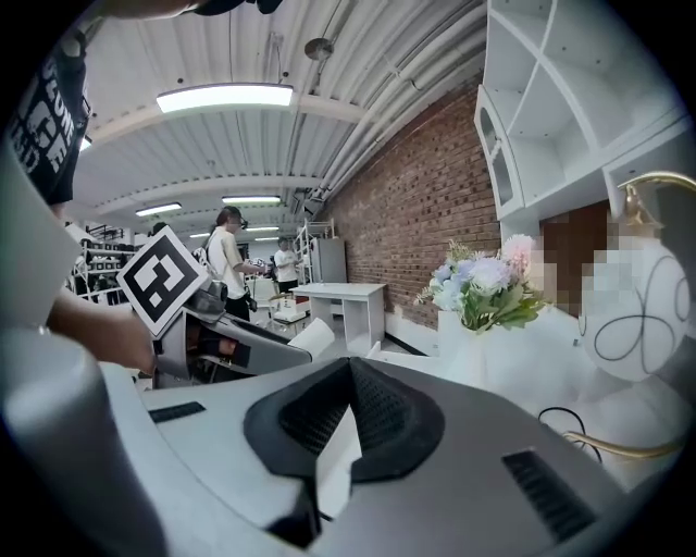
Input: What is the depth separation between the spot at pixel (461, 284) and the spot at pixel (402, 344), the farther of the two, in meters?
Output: 1.66 m.
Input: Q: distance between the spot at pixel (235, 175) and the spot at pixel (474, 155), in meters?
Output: 3.72 m.
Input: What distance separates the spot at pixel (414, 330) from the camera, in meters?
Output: 1.71 m.
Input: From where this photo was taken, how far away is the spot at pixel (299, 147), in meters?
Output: 2.15 m.
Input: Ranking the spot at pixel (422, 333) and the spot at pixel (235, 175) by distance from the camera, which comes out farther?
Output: The spot at pixel (235, 175).
